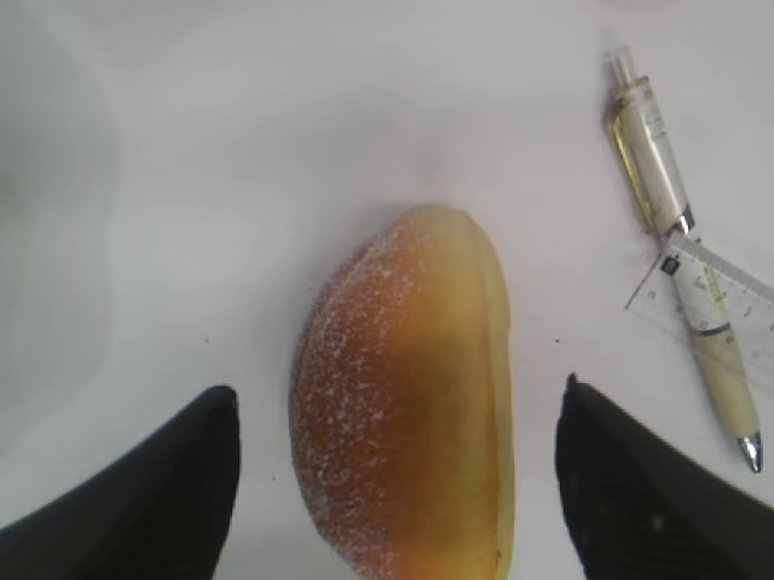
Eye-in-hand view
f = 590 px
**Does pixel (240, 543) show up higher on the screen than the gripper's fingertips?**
no

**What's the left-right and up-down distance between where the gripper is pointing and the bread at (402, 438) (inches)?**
right by 0.0, down by 0.6

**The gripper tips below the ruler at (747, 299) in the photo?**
yes

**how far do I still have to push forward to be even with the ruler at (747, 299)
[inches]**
3.1

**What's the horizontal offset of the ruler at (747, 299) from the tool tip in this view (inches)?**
right by 4.5

